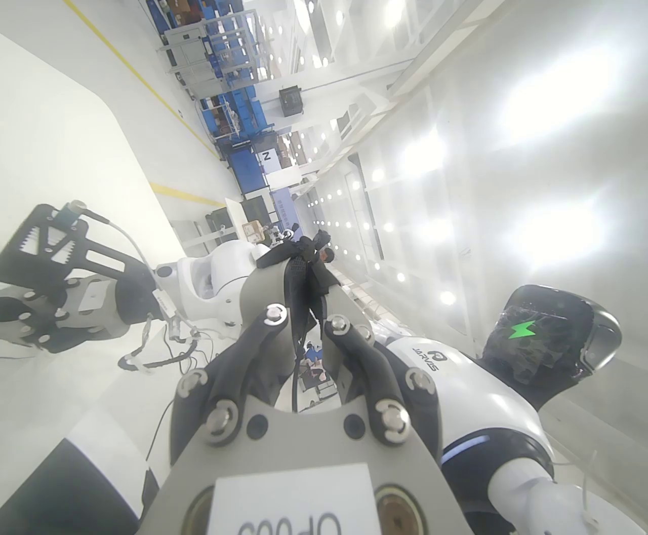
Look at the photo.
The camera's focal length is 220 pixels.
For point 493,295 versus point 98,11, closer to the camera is point 98,11.
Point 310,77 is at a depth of 475 centimeters.
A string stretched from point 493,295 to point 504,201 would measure 160 centimeters.
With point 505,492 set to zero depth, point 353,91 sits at 468 centimeters.
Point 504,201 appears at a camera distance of 348 centimeters.
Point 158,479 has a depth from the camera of 112 centimeters.
